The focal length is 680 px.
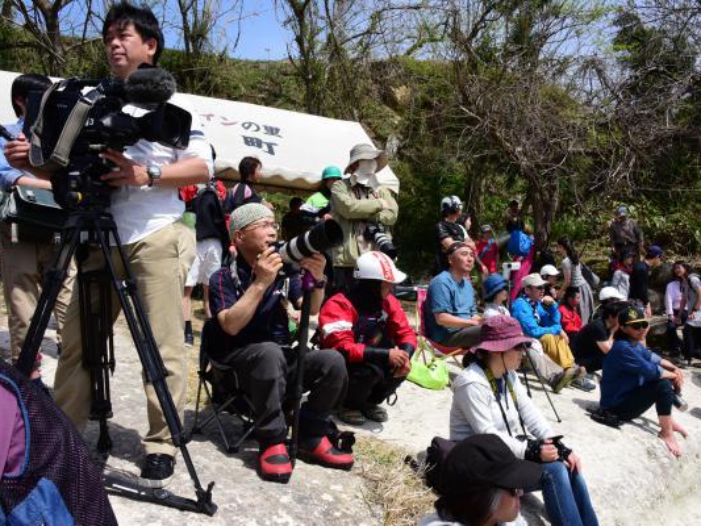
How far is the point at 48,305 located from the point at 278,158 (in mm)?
6586

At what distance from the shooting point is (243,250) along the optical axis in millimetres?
3687

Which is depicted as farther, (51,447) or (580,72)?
(580,72)

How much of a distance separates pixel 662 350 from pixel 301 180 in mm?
5391

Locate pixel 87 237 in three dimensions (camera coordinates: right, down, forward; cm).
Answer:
(-108, -11, 284)

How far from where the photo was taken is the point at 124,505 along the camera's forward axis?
2.90 m

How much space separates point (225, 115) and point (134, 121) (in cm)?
685

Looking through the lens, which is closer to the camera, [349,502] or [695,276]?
[349,502]

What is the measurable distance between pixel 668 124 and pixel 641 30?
7.10 feet

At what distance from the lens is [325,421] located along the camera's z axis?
152 inches

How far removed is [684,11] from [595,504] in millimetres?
9290

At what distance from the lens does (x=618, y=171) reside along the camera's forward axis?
1053 centimetres

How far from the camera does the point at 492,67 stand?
1162cm

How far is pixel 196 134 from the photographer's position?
10.2ft

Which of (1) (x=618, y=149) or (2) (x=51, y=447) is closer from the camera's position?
(2) (x=51, y=447)

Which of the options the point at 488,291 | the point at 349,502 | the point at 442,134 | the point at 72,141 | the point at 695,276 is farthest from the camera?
the point at 442,134

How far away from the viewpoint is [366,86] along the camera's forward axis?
603 inches

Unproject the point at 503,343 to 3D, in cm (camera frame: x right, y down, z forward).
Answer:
(92, 49, 409)

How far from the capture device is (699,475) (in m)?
5.65

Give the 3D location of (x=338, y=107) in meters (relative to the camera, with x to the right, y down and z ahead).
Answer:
(-0.26, -3.40, 14.88)

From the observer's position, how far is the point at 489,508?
2.39 m

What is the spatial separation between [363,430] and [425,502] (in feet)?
3.55

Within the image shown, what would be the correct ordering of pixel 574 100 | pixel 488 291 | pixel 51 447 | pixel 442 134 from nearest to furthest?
pixel 51 447 → pixel 488 291 → pixel 574 100 → pixel 442 134
